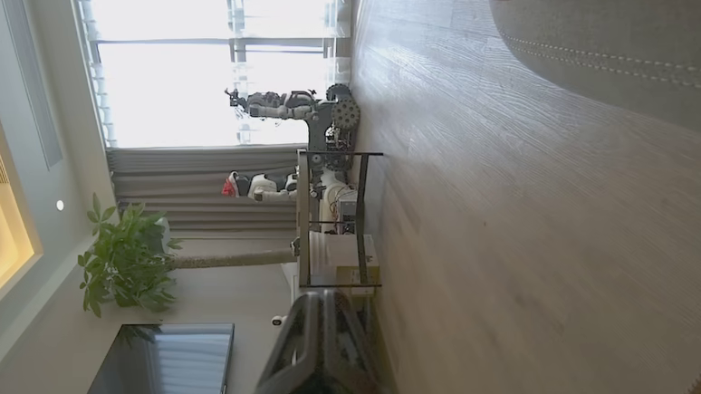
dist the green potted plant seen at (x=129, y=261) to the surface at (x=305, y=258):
2.0 m
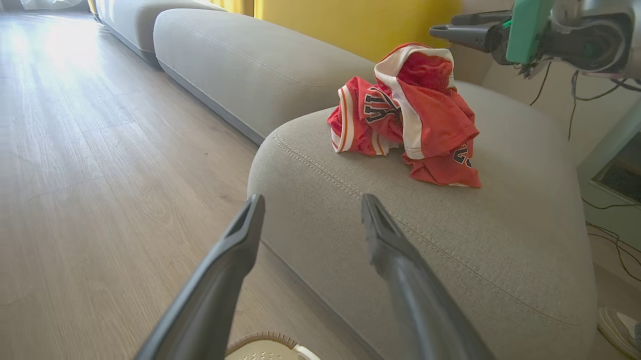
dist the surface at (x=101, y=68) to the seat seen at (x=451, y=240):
1.8 m
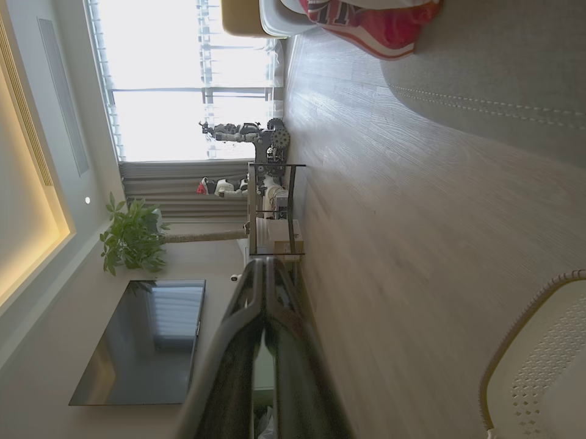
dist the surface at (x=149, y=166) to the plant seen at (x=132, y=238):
1.0 m
